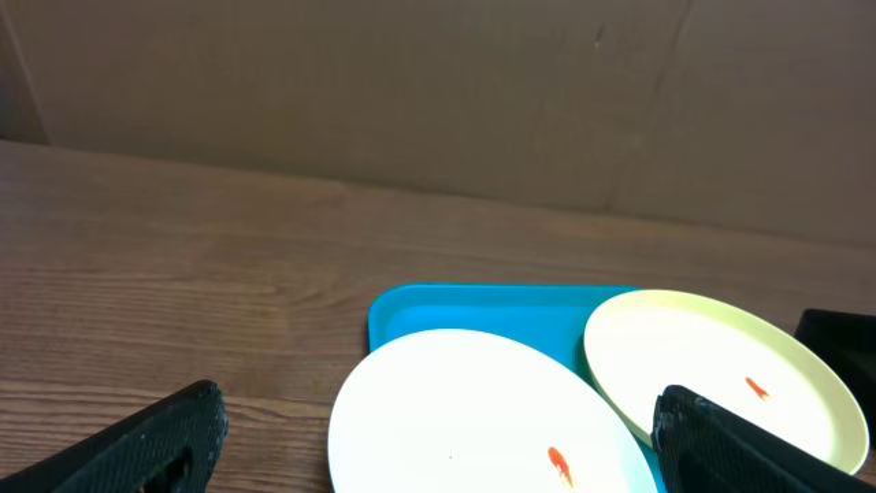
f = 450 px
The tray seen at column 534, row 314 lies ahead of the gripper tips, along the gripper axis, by 26 cm.
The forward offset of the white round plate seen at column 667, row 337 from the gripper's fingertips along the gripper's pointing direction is 23 cm.
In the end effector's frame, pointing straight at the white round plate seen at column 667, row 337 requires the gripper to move down.
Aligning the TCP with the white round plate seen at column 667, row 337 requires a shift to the right.
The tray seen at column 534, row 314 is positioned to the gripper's right.
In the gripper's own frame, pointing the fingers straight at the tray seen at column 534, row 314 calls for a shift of 9 cm to the right and 16 cm down.
